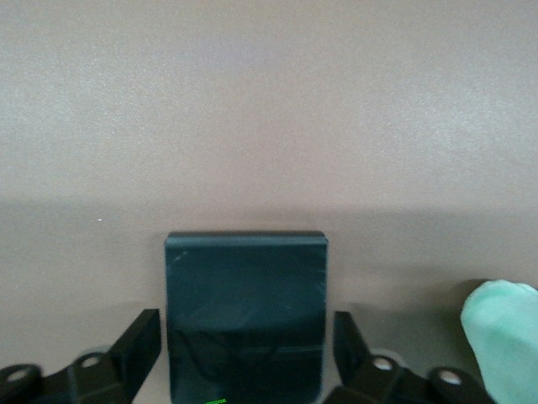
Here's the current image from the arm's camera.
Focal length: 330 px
Test item: indicate whether the green plush toy @ <503, 337> is located left or right of the gripper. -> right
How big is the gap between the gripper tips and the dark phone @ <246, 287>? -> about 3.7 cm
